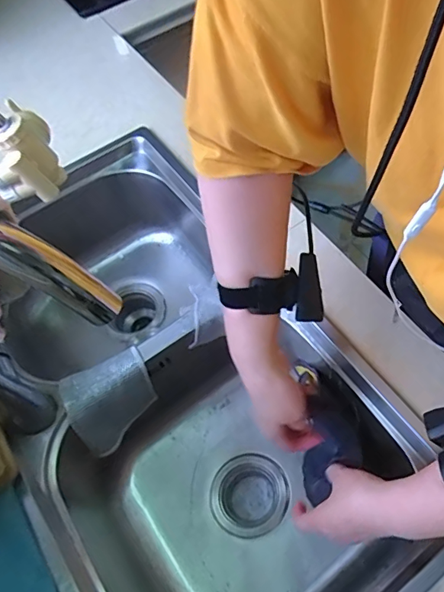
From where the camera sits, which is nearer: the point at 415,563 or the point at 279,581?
the point at 415,563

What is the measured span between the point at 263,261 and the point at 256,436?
0.357 meters

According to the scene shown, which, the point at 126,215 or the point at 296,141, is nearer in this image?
the point at 296,141

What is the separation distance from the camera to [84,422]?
606mm

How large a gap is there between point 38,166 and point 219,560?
21.44 inches

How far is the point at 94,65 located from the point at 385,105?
77.0cm

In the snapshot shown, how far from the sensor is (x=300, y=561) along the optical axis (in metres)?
0.600

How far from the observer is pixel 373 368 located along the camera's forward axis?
1.819ft

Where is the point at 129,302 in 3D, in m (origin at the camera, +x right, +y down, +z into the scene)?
(-0.160, 0.014, 0.892)

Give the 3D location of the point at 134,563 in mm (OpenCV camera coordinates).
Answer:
(-110, 352, 630)

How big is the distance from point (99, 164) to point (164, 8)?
39.8cm

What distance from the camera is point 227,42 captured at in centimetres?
32.0

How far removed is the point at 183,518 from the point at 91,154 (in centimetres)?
57.2

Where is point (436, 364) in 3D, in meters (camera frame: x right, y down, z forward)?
(0.252, 0.081, 0.514)

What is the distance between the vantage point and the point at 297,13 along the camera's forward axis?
0.273 meters

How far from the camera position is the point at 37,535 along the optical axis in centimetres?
51.3

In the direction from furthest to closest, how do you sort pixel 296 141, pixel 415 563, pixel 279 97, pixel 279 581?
pixel 279 581 → pixel 415 563 → pixel 296 141 → pixel 279 97

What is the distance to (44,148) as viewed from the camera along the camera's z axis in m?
0.575

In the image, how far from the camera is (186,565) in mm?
628

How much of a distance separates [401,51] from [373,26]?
2.3 centimetres

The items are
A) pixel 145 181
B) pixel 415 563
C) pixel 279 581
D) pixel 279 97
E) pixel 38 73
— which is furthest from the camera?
pixel 38 73

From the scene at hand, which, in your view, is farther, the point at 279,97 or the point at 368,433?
the point at 368,433

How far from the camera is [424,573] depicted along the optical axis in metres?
0.426
